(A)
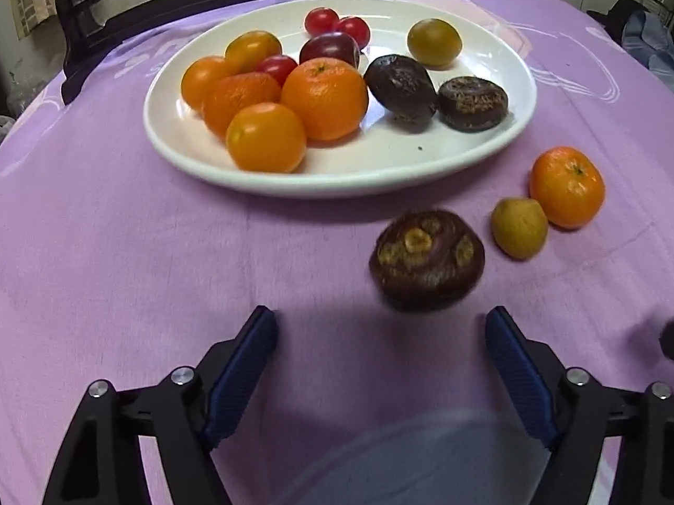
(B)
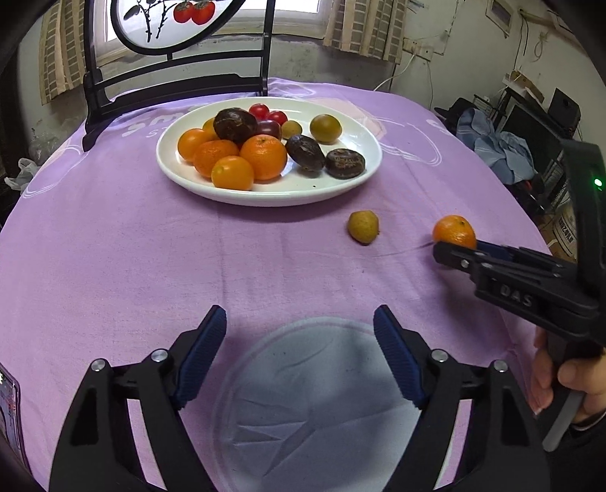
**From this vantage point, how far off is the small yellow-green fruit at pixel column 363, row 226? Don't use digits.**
Eighteen centimetres.

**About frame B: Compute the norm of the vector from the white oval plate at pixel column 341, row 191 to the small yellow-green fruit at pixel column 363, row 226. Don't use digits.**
Three centimetres.

